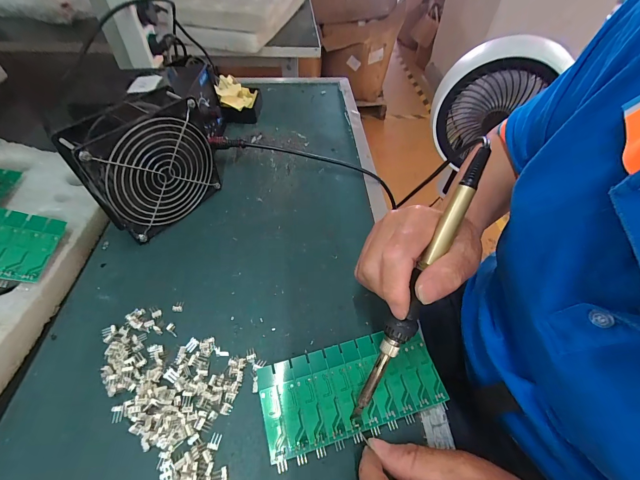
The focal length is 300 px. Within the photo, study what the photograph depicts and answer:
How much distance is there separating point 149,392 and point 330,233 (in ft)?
0.730

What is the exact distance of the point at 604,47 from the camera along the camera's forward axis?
8.65 inches

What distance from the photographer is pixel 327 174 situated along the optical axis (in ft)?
1.317

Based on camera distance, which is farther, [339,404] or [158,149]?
[158,149]

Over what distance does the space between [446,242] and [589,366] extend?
0.126m

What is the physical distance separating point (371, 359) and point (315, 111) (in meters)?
0.419

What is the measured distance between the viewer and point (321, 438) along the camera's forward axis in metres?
0.212

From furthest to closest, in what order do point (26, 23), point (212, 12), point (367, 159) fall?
point (26, 23) > point (212, 12) > point (367, 159)

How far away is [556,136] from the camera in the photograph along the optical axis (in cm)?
23.7

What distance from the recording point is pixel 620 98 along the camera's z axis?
0.642ft

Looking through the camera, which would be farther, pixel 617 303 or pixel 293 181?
pixel 293 181

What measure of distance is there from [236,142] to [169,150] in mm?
103

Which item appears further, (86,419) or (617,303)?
(86,419)

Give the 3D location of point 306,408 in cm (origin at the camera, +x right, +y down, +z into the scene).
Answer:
(-1.0, 12.7, 22.2)

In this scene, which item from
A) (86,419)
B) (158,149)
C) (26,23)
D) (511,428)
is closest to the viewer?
(86,419)

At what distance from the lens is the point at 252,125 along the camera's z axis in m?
0.473

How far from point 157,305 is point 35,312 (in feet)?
0.282

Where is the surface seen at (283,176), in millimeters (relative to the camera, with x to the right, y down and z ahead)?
(-49, -86, 400)

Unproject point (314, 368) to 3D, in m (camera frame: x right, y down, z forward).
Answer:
(-0.004, 0.103, 0.236)

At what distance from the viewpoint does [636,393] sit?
17.5cm

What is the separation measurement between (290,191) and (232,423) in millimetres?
257

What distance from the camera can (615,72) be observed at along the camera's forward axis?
202 mm

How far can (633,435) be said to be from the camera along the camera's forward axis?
0.599 feet
